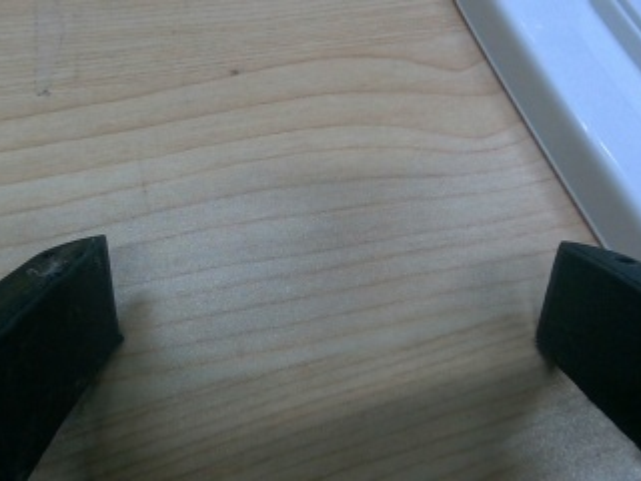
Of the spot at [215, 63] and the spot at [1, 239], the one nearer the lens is the spot at [1, 239].
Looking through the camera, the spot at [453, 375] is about 9.5cm away.
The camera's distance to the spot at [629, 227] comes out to 10.7cm.
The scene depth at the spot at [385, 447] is 8.8cm.
